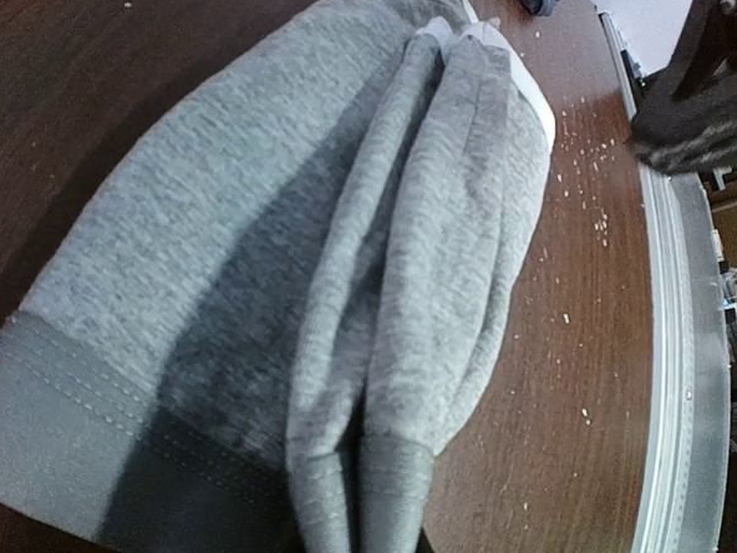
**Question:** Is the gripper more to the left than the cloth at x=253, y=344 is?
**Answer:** No.

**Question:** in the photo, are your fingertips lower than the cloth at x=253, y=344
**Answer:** Yes.

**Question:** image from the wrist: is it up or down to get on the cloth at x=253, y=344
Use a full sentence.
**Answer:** In the gripper's camera frame, the direction toward the cloth at x=253, y=344 is up.

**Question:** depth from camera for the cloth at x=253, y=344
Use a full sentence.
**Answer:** The photo places the cloth at x=253, y=344 at a depth of 3 in.

